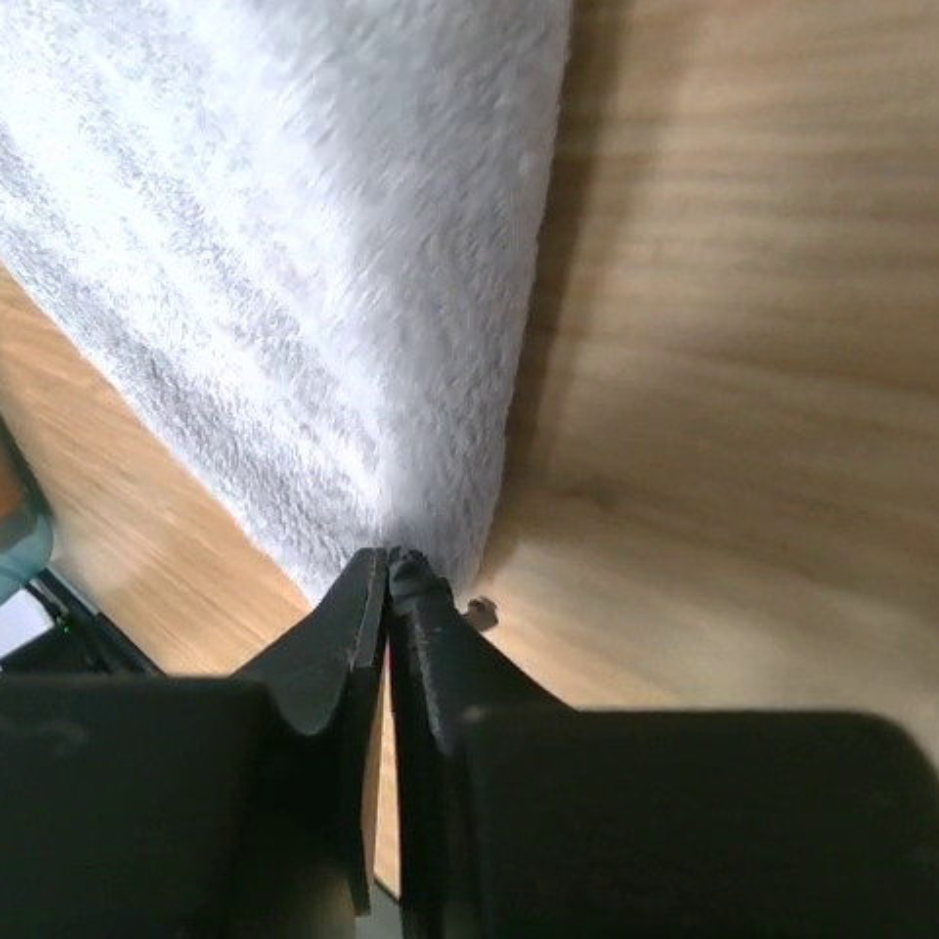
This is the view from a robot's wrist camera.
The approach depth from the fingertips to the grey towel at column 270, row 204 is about 3 centimeters.
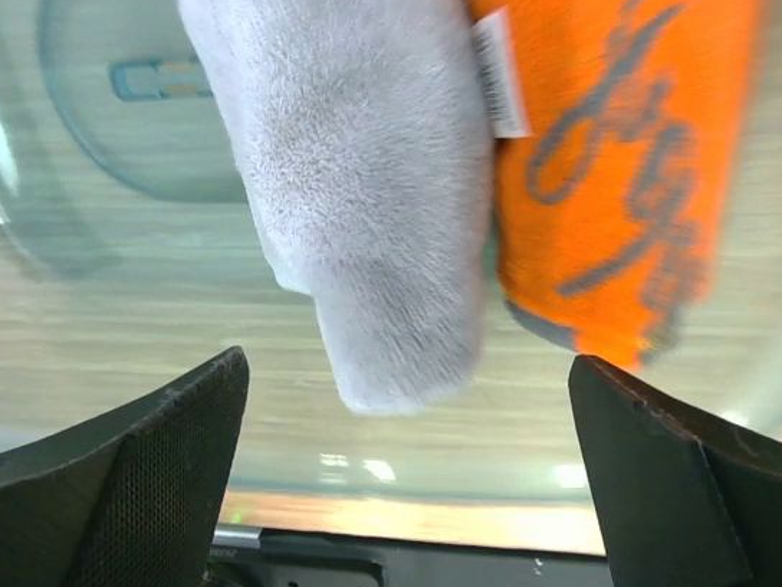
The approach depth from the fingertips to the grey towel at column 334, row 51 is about 6 centimeters.
